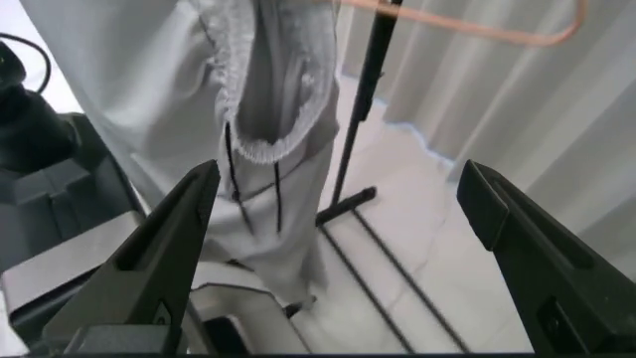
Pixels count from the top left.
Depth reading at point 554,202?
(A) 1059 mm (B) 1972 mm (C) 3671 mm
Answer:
(A)
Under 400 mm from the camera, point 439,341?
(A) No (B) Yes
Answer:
(A)
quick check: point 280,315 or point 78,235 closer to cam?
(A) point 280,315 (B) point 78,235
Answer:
(B)
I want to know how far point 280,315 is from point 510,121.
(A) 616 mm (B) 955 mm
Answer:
(B)
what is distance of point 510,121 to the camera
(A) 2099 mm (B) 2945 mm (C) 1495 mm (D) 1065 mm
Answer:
(D)
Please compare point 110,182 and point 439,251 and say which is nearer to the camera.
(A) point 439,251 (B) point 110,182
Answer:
(B)
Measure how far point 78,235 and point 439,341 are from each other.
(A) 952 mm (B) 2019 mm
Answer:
(A)
